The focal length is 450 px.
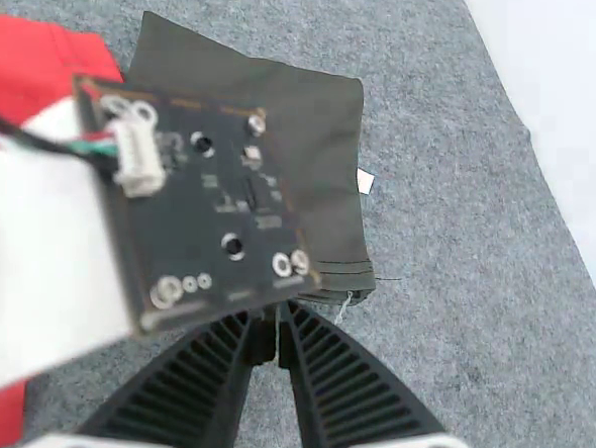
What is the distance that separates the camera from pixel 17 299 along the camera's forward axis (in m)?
0.067

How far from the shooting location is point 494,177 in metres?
0.416

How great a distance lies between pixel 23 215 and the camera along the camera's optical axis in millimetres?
68

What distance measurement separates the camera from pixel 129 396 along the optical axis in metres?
0.084

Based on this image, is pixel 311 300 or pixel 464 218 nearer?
pixel 311 300

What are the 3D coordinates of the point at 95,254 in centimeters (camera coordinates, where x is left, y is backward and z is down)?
(2.8, -6.5, 0.4)

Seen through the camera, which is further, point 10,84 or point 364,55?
point 364,55

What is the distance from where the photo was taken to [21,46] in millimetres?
220

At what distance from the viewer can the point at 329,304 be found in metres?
0.277

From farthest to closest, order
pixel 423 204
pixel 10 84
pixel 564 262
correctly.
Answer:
pixel 564 262, pixel 423 204, pixel 10 84

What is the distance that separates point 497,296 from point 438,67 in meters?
0.224

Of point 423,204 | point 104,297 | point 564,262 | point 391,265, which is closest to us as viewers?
point 104,297

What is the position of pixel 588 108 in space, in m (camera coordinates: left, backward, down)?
(-0.265, -0.412, -0.105)

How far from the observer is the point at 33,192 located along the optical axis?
0.068 m

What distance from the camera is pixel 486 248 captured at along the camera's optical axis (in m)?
0.374

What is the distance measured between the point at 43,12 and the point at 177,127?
24.6 centimetres

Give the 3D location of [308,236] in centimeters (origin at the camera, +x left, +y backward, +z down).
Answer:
(-0.6, -26.2, 0.7)

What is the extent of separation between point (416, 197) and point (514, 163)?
0.146m

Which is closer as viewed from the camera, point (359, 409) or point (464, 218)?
point (359, 409)

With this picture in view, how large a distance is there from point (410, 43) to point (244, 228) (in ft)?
1.331

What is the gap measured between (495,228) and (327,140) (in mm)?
188

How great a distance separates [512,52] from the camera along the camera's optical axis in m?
0.466
